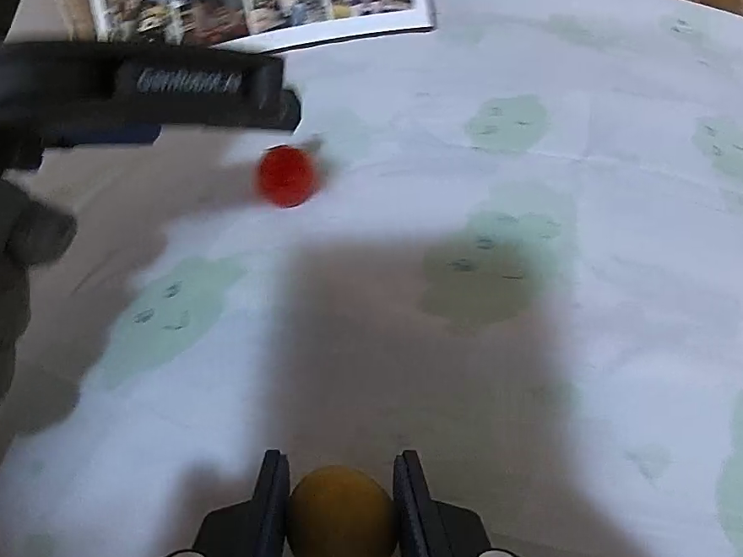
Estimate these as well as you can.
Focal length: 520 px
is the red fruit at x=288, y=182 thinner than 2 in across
yes

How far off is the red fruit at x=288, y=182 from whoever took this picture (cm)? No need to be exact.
21 cm or so.

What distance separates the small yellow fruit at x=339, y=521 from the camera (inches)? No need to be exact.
Maybe 4 in.

